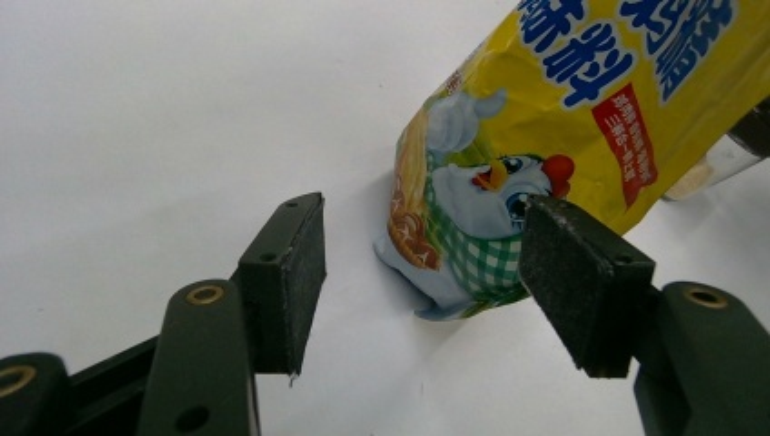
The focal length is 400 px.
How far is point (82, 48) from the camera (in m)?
0.188
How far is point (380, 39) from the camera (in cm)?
27.8
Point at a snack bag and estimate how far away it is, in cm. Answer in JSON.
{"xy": [589, 102], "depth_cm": 11.9}
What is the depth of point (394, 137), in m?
0.239
